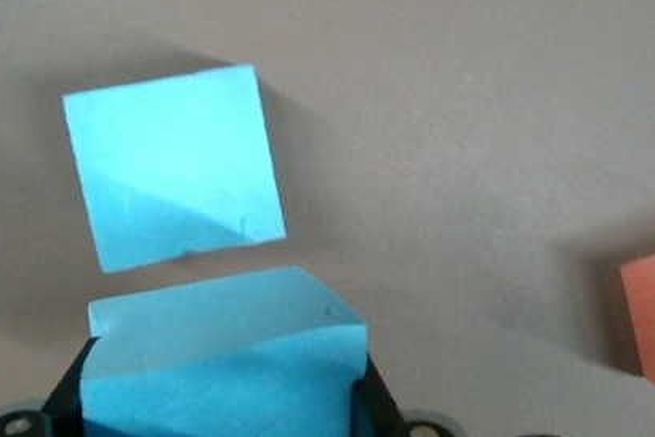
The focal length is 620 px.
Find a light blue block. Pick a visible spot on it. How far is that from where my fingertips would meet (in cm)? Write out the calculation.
Where the fingertips would meet: pixel (228, 390), depth ≈ 16.4 cm
Light blue block: pixel (172, 152), depth ≈ 20.0 cm
Forward = object depth - fingertip depth = 20.0 - 16.4 = 3.6 cm
Right of the fingertips ≈ -2.0 cm
Down from the fingertips ≈ -6.3 cm
Total distance = √(forward² + right² + down²) = √(3.6² + (-2.0)² + (-6.3)²) = 7.5 cm
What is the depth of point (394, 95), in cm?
26.6
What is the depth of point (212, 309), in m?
0.150
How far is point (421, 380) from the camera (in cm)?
28.3
